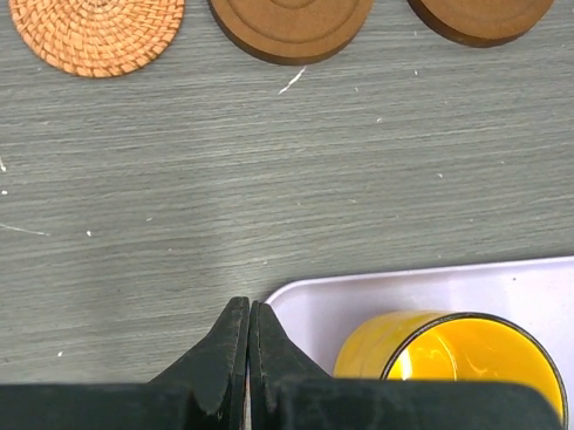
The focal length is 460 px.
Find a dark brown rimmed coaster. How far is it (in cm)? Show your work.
Position in the image: (480, 11)
Edges: (415, 11), (546, 11)
Size in pixels = 546 − 415 = 131 px
Physical size ≈ 8.9 cm
Depth = focal length × physical size ÷ size in pixels = 460 × 8.9 ÷ 131 = 31.3 cm
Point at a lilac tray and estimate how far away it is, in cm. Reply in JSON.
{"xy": [569, 302], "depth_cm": 29.5}
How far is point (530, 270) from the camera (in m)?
0.294
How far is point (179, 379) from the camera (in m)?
0.083
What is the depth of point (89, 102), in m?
0.280
